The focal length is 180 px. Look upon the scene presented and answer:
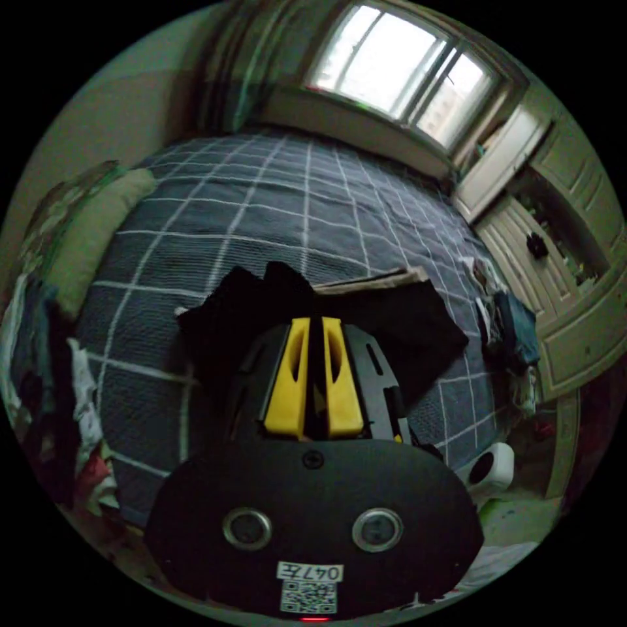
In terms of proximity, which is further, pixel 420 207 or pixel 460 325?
pixel 420 207

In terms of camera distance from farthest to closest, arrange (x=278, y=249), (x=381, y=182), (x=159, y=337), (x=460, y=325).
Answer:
1. (x=381, y=182)
2. (x=460, y=325)
3. (x=278, y=249)
4. (x=159, y=337)

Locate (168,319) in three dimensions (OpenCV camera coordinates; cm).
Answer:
(-31.0, 0.0, 31.4)

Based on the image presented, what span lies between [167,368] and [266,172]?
86.0cm

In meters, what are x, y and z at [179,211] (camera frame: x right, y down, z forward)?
(-0.441, -0.349, 0.439)

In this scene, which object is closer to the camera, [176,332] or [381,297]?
[176,332]

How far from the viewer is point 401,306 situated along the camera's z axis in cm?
53.0

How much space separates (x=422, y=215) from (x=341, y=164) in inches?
26.30

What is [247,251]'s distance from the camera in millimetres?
444

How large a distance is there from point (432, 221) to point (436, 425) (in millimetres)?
1296

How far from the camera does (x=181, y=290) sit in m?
0.348

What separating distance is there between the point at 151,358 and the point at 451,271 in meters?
1.225

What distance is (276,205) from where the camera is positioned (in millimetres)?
567

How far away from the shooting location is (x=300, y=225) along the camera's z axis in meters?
0.547

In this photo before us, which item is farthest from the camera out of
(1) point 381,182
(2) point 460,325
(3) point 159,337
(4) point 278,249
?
(1) point 381,182

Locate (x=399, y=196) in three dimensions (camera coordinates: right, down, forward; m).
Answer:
(0.588, -0.871, 1.057)

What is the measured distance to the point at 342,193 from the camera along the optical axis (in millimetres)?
763

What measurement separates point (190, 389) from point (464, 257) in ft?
4.933

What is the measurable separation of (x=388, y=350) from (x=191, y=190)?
0.867 m

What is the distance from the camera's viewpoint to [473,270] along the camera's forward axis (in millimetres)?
884

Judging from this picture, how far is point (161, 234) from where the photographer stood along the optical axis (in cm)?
38.7

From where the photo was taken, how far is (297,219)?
1.833ft
